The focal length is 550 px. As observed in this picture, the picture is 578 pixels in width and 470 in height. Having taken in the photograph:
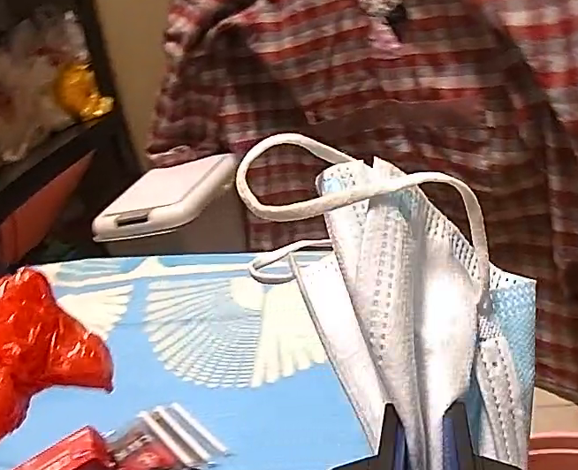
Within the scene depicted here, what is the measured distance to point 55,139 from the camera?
0.895 metres

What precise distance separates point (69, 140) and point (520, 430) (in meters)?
0.878

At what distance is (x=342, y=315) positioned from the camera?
0.447ft

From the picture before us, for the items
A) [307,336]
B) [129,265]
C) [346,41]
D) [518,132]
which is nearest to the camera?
[307,336]

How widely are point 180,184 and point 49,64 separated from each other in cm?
37.7

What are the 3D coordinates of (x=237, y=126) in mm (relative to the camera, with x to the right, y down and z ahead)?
(-91, -181, 904)

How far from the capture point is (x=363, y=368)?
12.4cm

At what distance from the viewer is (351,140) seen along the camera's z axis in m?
0.796

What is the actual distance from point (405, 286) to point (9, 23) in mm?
1100

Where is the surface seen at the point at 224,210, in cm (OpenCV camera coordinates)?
(-10.8, -4.1, 90.6)

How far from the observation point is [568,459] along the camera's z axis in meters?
0.347

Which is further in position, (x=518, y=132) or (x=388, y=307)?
(x=518, y=132)

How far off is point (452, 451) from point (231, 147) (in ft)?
2.807

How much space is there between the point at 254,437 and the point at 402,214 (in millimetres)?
306

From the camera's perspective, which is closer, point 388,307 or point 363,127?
point 388,307

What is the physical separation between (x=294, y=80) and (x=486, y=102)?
31.9cm

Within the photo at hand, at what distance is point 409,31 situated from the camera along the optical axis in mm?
654

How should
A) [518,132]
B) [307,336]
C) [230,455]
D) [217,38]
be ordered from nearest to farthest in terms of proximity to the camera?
[230,455], [307,336], [518,132], [217,38]

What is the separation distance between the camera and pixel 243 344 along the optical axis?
49.2 cm

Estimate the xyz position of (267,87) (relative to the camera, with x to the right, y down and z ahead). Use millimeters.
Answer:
(-43, -242, 875)

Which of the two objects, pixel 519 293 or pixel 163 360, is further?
pixel 163 360

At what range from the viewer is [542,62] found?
0.447 meters

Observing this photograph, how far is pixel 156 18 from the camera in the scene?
88.2cm
